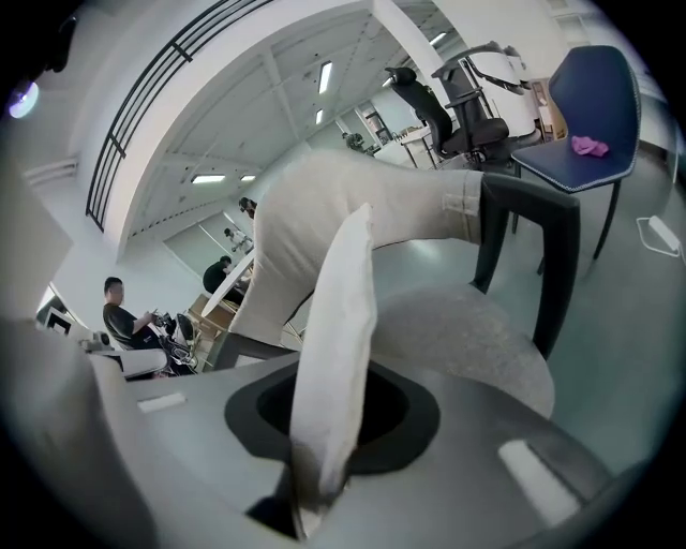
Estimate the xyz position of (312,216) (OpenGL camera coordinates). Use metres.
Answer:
(-0.063, 0.121, -0.344)

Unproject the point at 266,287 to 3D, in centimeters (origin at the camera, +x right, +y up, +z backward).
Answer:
(-16.3, -3.7, -33.4)

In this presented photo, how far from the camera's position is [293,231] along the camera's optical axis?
0.356 meters

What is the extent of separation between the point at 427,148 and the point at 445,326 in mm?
2061

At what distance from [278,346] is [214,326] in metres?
3.231

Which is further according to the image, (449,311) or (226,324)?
(226,324)

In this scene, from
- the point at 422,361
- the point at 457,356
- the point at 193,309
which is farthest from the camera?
the point at 193,309

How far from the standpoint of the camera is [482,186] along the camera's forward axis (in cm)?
13.8

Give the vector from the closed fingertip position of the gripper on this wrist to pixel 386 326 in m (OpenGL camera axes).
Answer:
(0.098, -0.059, -0.203)

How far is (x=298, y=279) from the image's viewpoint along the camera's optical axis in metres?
0.375

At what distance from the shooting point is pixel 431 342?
233 mm

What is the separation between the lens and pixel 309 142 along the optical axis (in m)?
4.902

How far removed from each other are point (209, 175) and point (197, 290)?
2.442 metres

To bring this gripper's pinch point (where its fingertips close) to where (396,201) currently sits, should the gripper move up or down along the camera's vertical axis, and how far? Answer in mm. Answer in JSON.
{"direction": "up", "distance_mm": 172}

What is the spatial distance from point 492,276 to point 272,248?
45.0cm

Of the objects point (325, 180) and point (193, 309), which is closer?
point (325, 180)

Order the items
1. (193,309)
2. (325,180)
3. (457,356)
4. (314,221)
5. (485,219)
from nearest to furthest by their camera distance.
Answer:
(485,219) → (457,356) → (325,180) → (314,221) → (193,309)

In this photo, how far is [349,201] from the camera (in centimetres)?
31.4

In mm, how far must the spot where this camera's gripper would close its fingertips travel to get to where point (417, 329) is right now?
219

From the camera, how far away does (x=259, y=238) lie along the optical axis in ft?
1.128

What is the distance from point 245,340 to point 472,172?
1.472 feet

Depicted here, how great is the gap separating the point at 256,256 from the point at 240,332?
0.167 metres

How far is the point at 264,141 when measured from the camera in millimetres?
3443

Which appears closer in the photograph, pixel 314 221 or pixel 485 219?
pixel 485 219

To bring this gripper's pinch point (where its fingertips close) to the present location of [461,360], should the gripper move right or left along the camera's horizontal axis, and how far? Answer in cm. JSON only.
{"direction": "right", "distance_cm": 18.1}

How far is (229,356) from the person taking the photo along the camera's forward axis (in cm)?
24.1

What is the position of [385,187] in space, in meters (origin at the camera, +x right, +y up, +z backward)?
(0.076, 0.143, -0.255)
